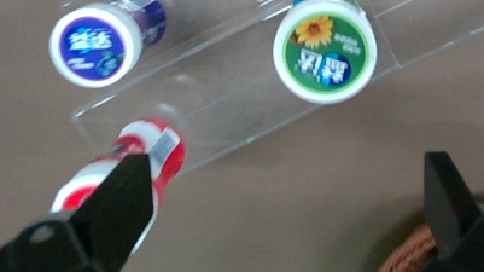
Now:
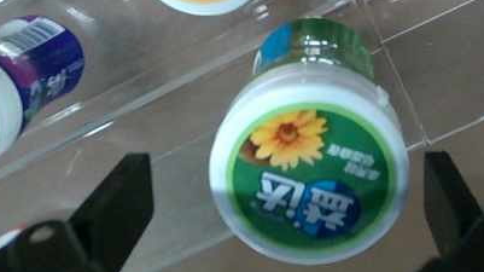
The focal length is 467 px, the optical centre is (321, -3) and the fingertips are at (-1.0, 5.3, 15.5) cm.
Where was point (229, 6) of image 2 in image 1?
out of view
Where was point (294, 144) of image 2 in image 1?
[317, 33]
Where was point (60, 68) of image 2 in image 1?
[157, 23]
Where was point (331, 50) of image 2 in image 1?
out of view
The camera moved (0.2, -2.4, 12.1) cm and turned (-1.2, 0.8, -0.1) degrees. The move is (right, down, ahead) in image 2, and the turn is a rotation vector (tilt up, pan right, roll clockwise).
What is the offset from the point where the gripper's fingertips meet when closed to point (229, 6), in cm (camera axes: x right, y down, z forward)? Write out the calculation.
Match in image 1: out of view, so can't triangulate
Depth by eye: about 18.0 cm
Right of the camera = (x - centre x) * depth / focal length = (229 - 321) * 18.0 / 467 = -3.5 cm
Down from the camera = (y - centre y) * depth / focal length = (6 - (-3)) * 18.0 / 467 = 0.3 cm
From the fingertips = (right, down, depth) - fingertips = (-3.5, 0.3, 18.0) - (-1.0, 5.3, 15.5) = (-2.5, -5.0, 2.5) cm
Would the fingertips close on that exact spot? no
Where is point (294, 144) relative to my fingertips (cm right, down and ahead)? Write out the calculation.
Match in image 1: (317, 33)
Lens distortion: small
With the camera's turn undone = (317, 33) rotated by (1.2, -0.8, 0.1) degrees = (310, 23)
Parallax in y = 23 - 144 = -121 px
Pixels from centre = 23 - (-3) = 26 px
Depth = (focal length * move down - pixels from centre * move ahead) / parallax = (467 * (-2.4) - 26 * 12.1) / (-121) = (-1120.8 - 314.6) / (-121) = -1435.4 / (-121) = 11.9 cm
Right of the camera = (x - centre x) * depth / focal length = (294 - 321) * 11.9 / 467 = -0.7 cm
Down from the camera = (y - centre y) * depth / focal length = (144 - (-3)) * 11.9 / 467 = 3.7 cm
From the fingertips = (right, down, depth) - fingertips = (-0.7, 3.7, 11.9) - (-1.0, 5.3, 15.5) = (0.3, -1.6, -3.6) cm
Would the fingertips close on that exact spot? no
